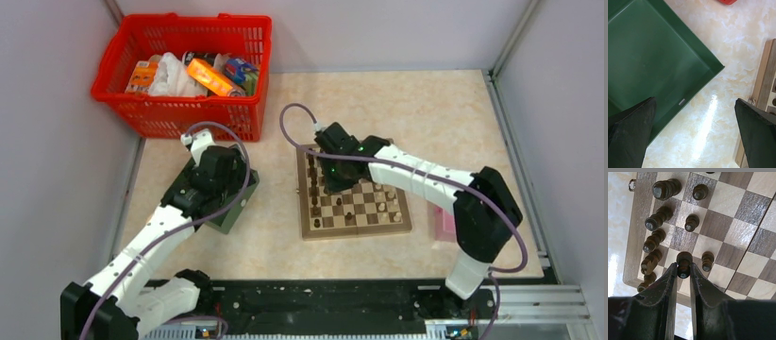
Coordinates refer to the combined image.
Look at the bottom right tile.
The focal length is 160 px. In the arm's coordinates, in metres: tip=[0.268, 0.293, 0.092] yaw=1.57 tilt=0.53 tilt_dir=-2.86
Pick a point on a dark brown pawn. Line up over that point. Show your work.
Dark brown pawn: pixel (684, 263)
Spot straight below the gripper: (684, 266)
Error right in the picture ≈ 0.001 m
Error up in the picture ≈ 0.004 m
Picture right, in the arm's axes = (cos(yaw), sin(yaw)) = (cos(1.57), sin(1.57)) = (0.001, 1.000)
Picture up, in the arm's axes = (-sin(yaw), cos(yaw)) = (-1.000, 0.001)
Move = error right · picture right + error up · picture up = 0.001 · (0.001, 1.000) + 0.004 · (-1.000, 0.001) = (-0.004, 0.001) m
Goal = tip + move = (0.268, 0.293) + (-0.004, 0.001) = (0.264, 0.294) m
Distance to move = √((-0.004)² + 0.001²) = 0.004 m
Already lined up (within 0.02 m)? 0.004 < 0.02, so yes
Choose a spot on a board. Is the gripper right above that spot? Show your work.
Board: pixel (750, 205)
Spot straight below the gripper: (684, 266)
Error right in the picture ≈ 0.062 m
Error up in the picture ≈ 0.050 m
Picture right, in the arm's axes = (cos(yaw), sin(yaw)) = (cos(1.57), sin(1.57)) = (0.001, 1.000)
Picture up, in the arm's axes = (-sin(yaw), cos(yaw)) = (-1.000, 0.001)
Move = error right · picture right + error up · picture up = 0.062 · (0.001, 1.000) + 0.050 · (-1.000, 0.001) = (-0.050, 0.062) m
Goal = tip + move = (0.268, 0.293) + (-0.050, 0.062) = (0.218, 0.355) m
Distance to move = √((-0.050)² + 0.062²) = 0.080 m
Lined up (within 0.02 m)? 0.080 ≥ 0.02, so no
